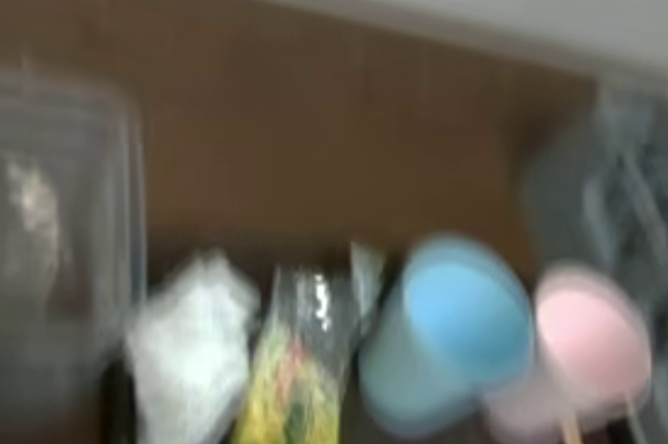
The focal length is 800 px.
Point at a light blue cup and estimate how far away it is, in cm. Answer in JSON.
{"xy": [418, 367], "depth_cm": 39.7}
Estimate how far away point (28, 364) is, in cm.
33.1
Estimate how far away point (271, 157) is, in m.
0.53
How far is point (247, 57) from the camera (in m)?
0.57
